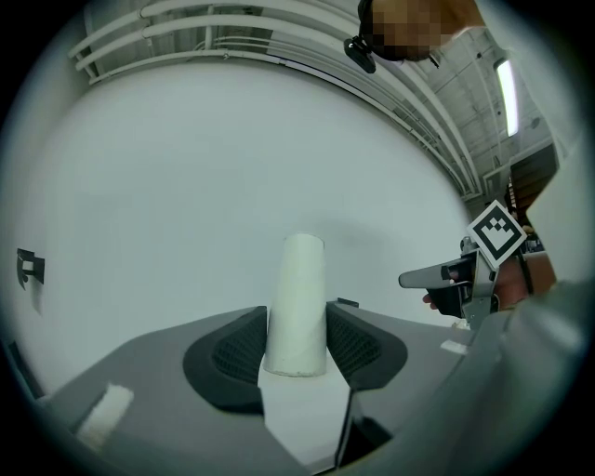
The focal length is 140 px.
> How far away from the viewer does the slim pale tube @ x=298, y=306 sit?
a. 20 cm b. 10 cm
b
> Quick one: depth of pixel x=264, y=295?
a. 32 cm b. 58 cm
a
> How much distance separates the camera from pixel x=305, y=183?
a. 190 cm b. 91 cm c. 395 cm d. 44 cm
d
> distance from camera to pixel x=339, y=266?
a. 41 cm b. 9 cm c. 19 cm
a
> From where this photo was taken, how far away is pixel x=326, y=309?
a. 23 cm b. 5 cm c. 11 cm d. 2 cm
c
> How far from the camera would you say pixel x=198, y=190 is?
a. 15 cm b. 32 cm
b
